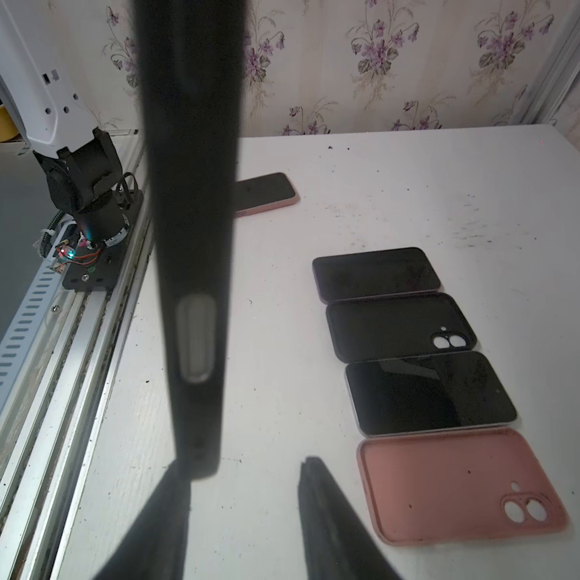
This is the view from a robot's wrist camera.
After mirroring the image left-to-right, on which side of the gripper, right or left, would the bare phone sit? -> Left
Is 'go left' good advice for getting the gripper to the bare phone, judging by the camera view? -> No
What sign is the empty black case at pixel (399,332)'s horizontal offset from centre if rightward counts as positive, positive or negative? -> Positive
